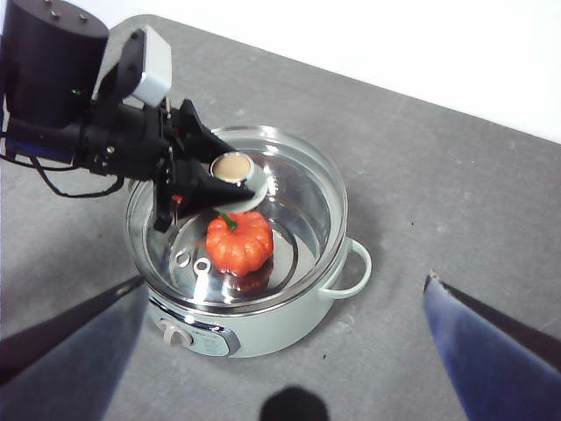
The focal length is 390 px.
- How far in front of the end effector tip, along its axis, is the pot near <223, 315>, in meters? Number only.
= 0.189
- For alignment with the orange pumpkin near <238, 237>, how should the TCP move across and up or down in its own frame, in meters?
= 0.055 left / 0.121 down
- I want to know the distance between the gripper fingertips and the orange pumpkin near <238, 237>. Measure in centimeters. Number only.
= 32.2
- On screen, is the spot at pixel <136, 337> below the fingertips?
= yes
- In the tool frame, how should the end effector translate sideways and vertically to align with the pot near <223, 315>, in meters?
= 0.059 left / 0.150 down
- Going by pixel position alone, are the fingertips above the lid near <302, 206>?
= no
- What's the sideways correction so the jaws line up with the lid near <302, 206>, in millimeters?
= 21 right
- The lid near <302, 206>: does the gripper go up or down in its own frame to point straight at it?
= down
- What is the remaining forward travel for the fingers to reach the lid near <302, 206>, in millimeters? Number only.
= 367
